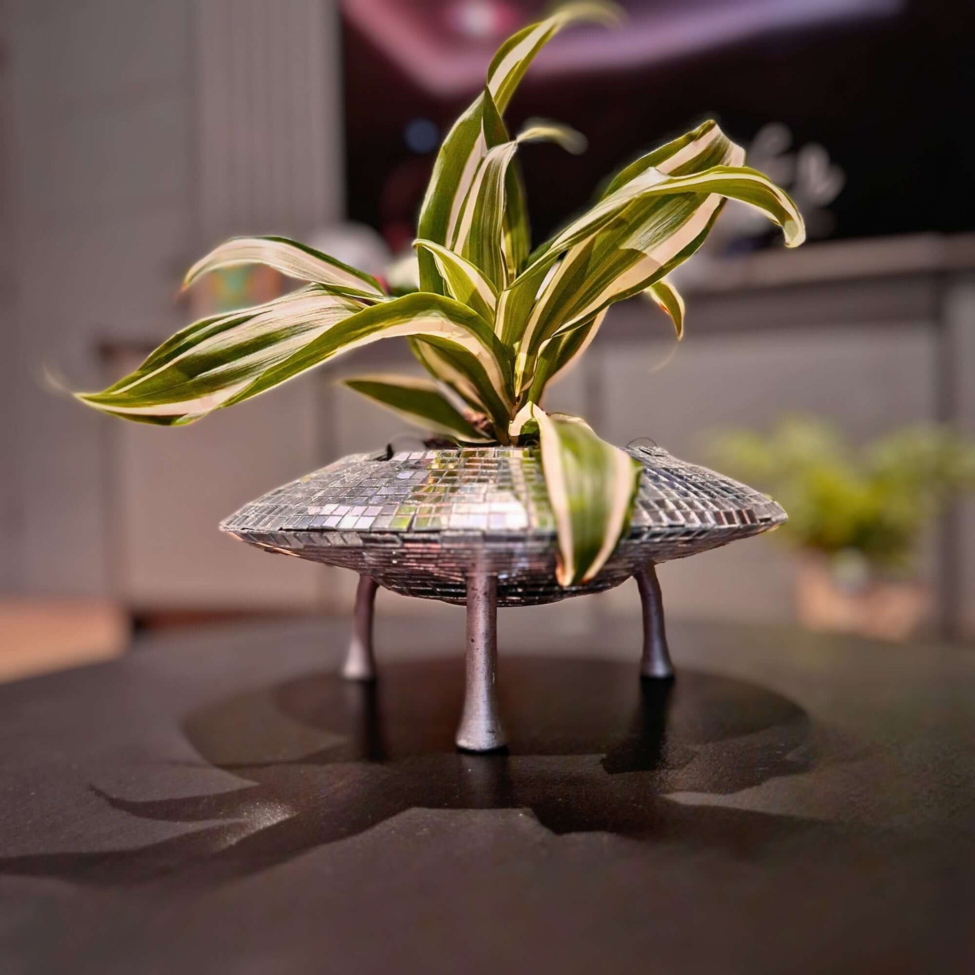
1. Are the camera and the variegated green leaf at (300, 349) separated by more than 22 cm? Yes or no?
Yes
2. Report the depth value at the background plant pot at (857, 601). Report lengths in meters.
Close to 1.269 m.
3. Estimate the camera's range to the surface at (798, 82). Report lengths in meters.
Roughly 1.654 m from the viewpoint.
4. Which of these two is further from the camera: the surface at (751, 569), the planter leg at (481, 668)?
Probably the surface at (751, 569).
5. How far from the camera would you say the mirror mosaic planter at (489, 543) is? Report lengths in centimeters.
43.2 cm.
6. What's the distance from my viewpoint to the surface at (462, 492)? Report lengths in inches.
Roughly 17.5 in.
